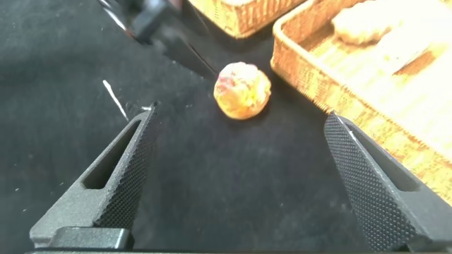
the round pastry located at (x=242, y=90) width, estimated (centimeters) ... 7.5
